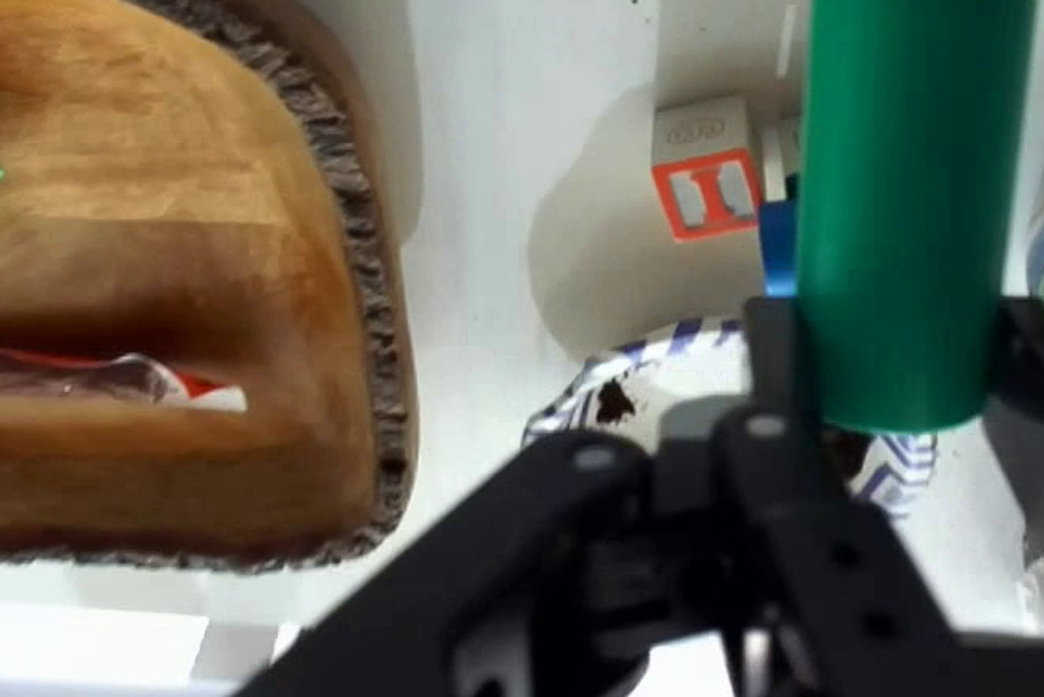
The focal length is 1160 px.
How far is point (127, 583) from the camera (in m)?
0.542
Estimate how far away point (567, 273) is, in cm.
41.0
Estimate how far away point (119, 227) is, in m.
0.376
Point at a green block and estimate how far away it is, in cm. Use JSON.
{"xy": [916, 146], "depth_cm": 14.4}
